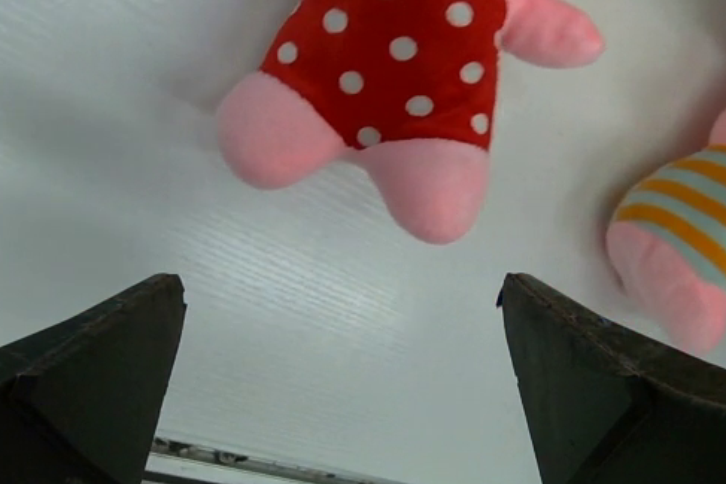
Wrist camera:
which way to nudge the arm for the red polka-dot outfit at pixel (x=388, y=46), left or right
Right, judging by the image.
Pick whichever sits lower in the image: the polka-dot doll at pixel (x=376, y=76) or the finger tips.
In the image, the finger tips appear lower than the polka-dot doll at pixel (x=376, y=76).
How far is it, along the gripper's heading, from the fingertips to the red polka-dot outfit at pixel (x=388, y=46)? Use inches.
Something like 3.3 inches.
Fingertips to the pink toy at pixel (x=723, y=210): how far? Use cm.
22.1 centimeters.
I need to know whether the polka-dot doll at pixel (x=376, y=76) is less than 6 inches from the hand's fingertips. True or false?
true
